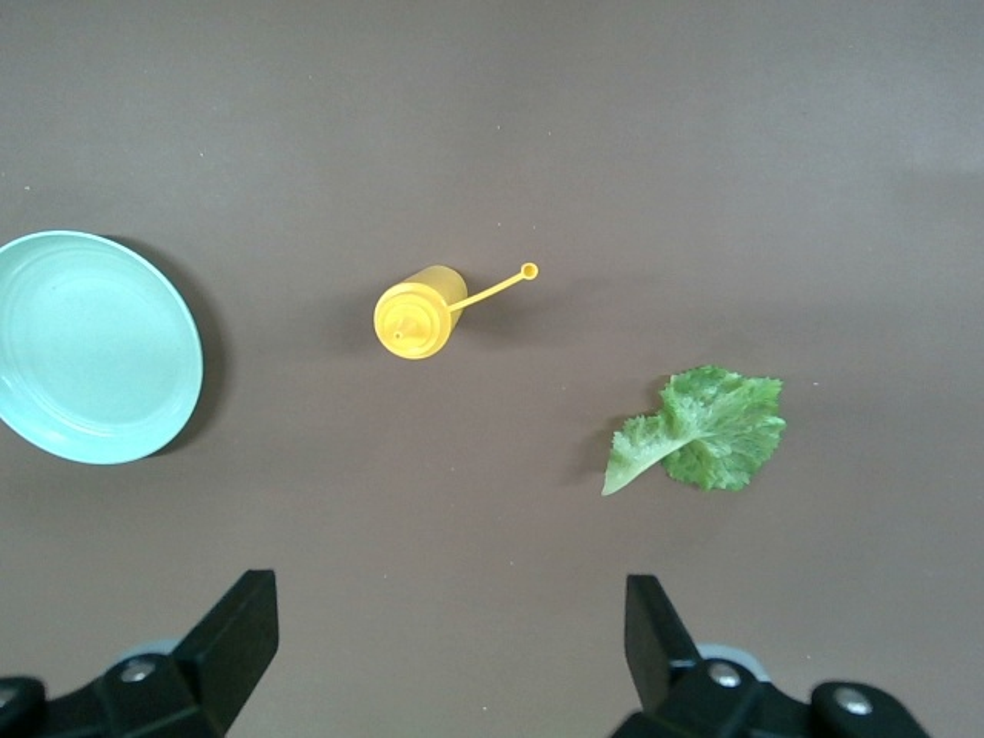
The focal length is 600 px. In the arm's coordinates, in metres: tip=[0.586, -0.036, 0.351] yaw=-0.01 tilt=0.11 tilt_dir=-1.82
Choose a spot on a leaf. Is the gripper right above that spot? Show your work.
Leaf: pixel (715, 429)
Spot straight below the gripper: (489, 349)
Gap right in the image ≈ 0.191 m
Gap up in the image ≈ -0.066 m
Image right, in the arm's axes = (cos(yaw), sin(yaw)) = (cos(-0.01), sin(-0.01)) = (1.000, -0.010)
Image up, in the arm's axes = (-sin(yaw), cos(yaw)) = (0.010, 1.000)
Move = gap right * image right + gap up * image up = 0.191 * (1.000, -0.010) + (-0.066) * (0.010, 1.000) = (0.190, -0.068) m
Goal = tip + move = (0.586, -0.036) + (0.190, -0.068) = (0.776, -0.104) m
Distance to move = sqrt(0.190^2 + (-0.068)^2) = 0.202 m
Lined up (within 0.02 m)? 0.202 >= 0.02, so no
